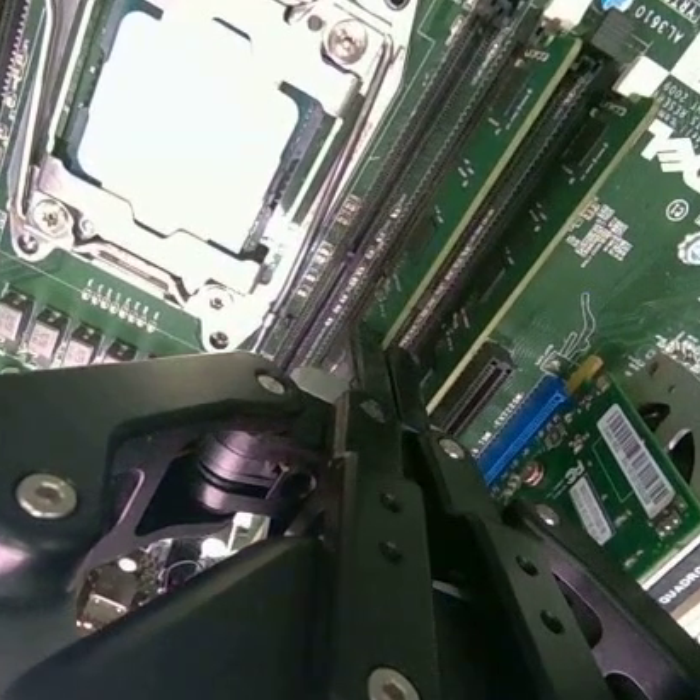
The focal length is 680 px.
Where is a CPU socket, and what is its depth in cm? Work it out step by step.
Position in the image: (210, 123)
Endpoints: (28, 115), (346, 180)
Size in pixels = √((346 - 28)² + (180 - 115)²) = 325 px
Real size ≈ 7.7 cm
Distance from the camera = focal length · real size / size in pixels = 680 · 7.7 / 325 = 16.1 cm
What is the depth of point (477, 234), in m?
0.17
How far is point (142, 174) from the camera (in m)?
0.16
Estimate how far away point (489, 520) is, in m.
0.11
